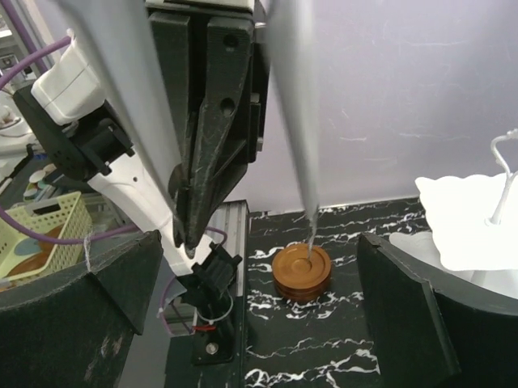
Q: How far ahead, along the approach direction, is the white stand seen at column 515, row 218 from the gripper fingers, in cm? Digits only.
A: 13.6
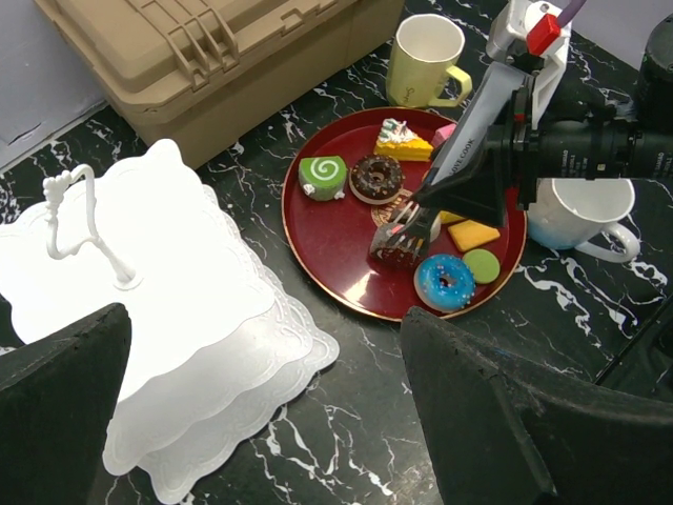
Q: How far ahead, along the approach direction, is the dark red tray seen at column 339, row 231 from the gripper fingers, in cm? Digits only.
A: 31.4
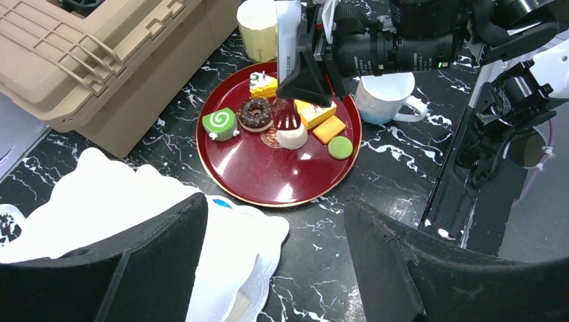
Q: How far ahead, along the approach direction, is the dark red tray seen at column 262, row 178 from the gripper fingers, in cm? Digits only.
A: 23.0
